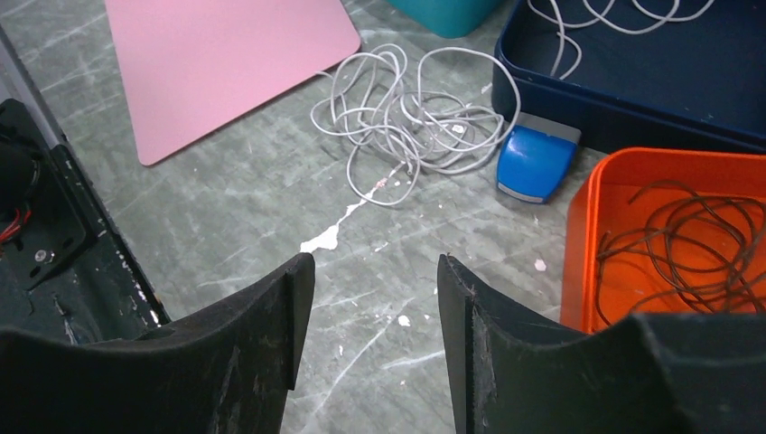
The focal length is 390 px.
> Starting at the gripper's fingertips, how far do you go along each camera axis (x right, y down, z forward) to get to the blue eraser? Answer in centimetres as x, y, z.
(10.0, -5.9, 9.9)
